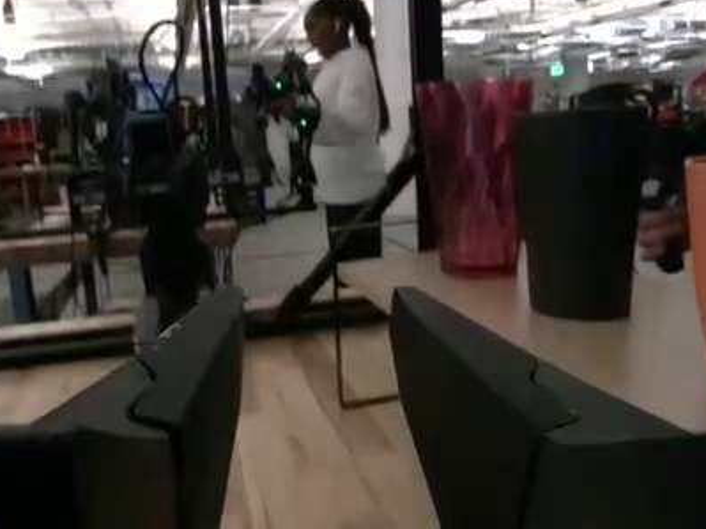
In the real world, how long is the black cup at pixel <583, 145>? Use centimeters. Digits only.

13.0

